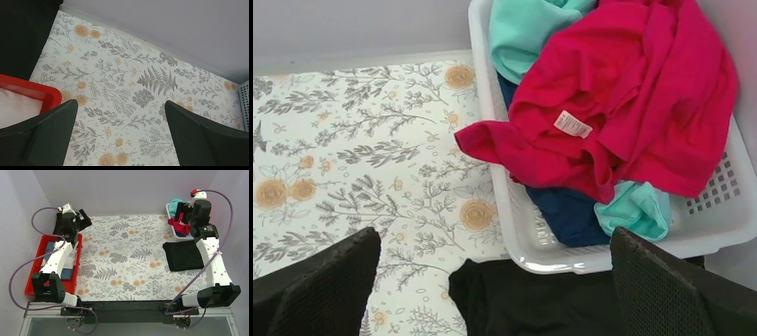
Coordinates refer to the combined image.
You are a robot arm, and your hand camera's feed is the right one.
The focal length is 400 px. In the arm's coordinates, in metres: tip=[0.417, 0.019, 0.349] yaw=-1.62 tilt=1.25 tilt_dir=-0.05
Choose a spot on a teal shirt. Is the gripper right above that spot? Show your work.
Teal shirt: pixel (533, 5)
Spot straight below the gripper: (496, 305)
Error right in the image ≈ 0.040 m
Error up in the image ≈ 0.312 m
Image right, in the arm's axes = (cos(yaw), sin(yaw)) = (cos(-1.62), sin(-1.62)) = (-0.049, -0.999)
Image up, in the arm's axes = (-sin(yaw), cos(yaw)) = (0.999, -0.049)
Move = error right × image right + error up × image up = 0.040 × (-0.049, -0.999) + 0.312 × (0.999, -0.049) = (0.310, -0.055) m
Target = tip + move = (0.417, 0.019) + (0.310, -0.055) = (0.727, -0.036) m
Length of the move = √(0.310² + (-0.055)²) = 0.315 m
Lined up (within 0.02 m)? 0.315 ≥ 0.02, so no
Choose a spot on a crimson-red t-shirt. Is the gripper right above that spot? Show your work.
Crimson-red t-shirt: pixel (631, 103)
Spot straight below the gripper: (496, 305)
Error right in the image ≈ 0.139 m
Error up in the image ≈ 0.195 m
Image right, in the arm's axes = (cos(yaw), sin(yaw)) = (cos(-1.62), sin(-1.62)) = (-0.049, -0.999)
Image up, in the arm's axes = (-sin(yaw), cos(yaw)) = (0.999, -0.049)
Move = error right × image right + error up × image up = 0.139 × (-0.049, -0.999) + 0.195 × (0.999, -0.049) = (0.188, -0.148) m
Target = tip + move = (0.417, 0.019) + (0.188, -0.148) = (0.605, -0.129) m
Length of the move = √(0.188² + (-0.148)²) = 0.239 m
Lined up (within 0.02 m)? 0.239 ≥ 0.02, so no
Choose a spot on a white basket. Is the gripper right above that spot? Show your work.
White basket: pixel (726, 220)
Spot straight below the gripper: (496, 305)
Error right in the image ≈ 0.243 m
Error up in the image ≈ 0.084 m
Image right, in the arm's axes = (cos(yaw), sin(yaw)) = (cos(-1.62), sin(-1.62)) = (-0.049, -0.999)
Image up, in the arm's axes = (-sin(yaw), cos(yaw)) = (0.999, -0.049)
Move = error right × image right + error up × image up = 0.243 × (-0.049, -0.999) + 0.084 × (0.999, -0.049) = (0.072, -0.247) m
Target = tip + move = (0.417, 0.019) + (0.072, -0.247) = (0.489, -0.228) m
Length of the move = √(0.072² + (-0.247)²) = 0.257 m
Lined up (within 0.02 m)? 0.257 ≥ 0.02, so no
